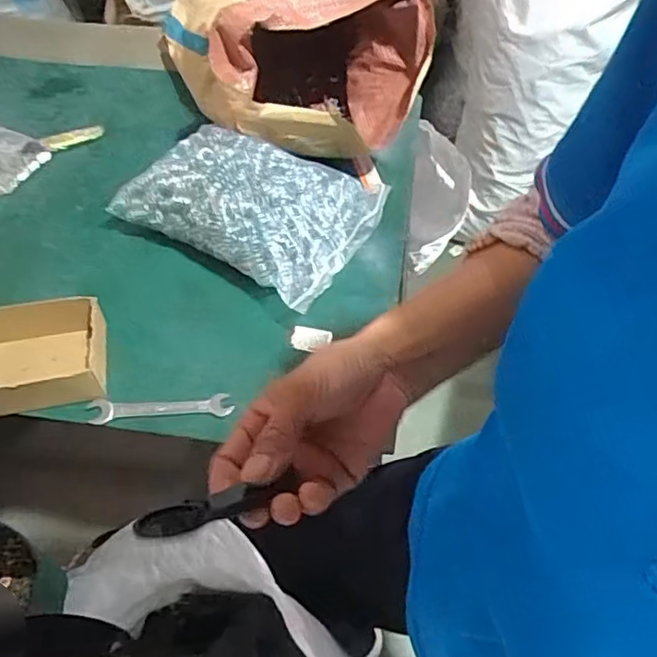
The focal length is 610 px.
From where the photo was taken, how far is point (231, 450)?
34.7cm

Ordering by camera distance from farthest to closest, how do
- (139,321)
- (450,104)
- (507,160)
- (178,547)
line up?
1. (450,104)
2. (507,160)
3. (139,321)
4. (178,547)

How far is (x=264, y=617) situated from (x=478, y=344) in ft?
1.232

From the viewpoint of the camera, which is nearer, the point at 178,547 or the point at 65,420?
the point at 178,547

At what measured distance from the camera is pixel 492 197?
165.8 cm

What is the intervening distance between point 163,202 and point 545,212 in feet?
1.401

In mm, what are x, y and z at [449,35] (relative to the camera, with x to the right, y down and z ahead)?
(404, -975, 2030)

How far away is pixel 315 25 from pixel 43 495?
55.1 cm

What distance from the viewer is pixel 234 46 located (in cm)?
63.6

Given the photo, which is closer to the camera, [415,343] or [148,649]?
[415,343]

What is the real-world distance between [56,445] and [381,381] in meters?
0.347

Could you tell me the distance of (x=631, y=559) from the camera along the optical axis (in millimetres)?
188

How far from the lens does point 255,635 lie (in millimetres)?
578

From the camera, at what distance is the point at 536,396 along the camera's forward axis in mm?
235

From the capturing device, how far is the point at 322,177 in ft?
2.281

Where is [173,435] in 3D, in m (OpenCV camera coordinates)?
(-0.145, 0.100, 0.570)

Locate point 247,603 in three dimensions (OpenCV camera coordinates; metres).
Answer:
(-0.078, 0.266, 0.588)

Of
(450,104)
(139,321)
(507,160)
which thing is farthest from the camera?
(450,104)

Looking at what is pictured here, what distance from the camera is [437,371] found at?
370 millimetres

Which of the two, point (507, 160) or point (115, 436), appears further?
point (507, 160)

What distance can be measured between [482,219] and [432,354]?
1352 mm

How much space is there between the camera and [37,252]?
0.673m

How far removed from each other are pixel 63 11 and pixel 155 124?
687 millimetres
